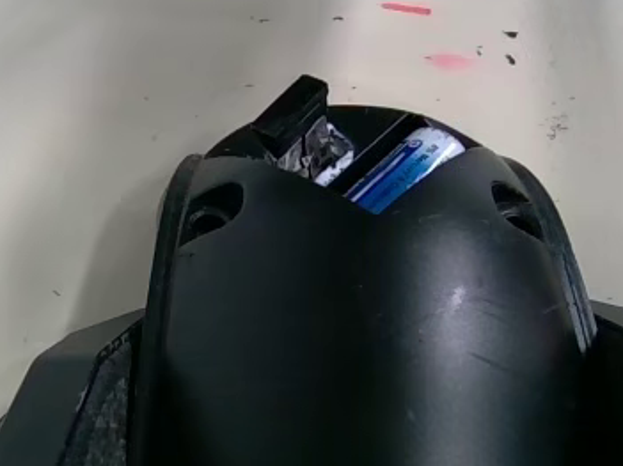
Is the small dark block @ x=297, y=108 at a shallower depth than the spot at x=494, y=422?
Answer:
no
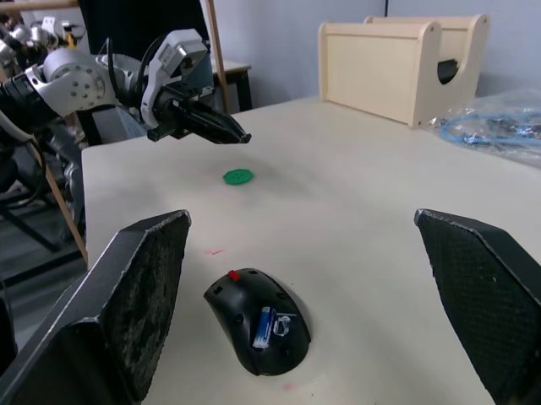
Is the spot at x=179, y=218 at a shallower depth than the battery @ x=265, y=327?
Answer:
yes
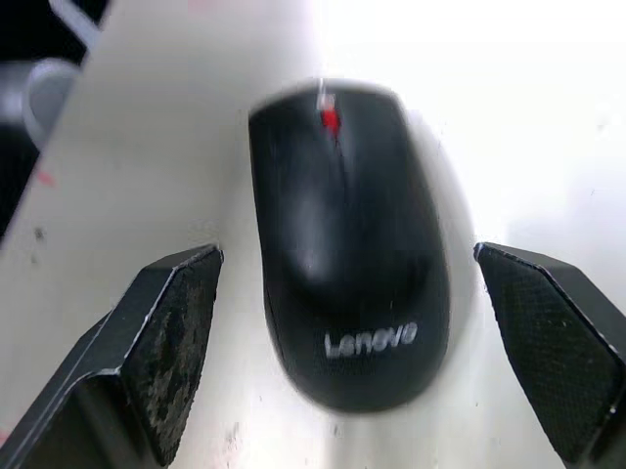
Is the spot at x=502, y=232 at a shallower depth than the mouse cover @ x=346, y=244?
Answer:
no
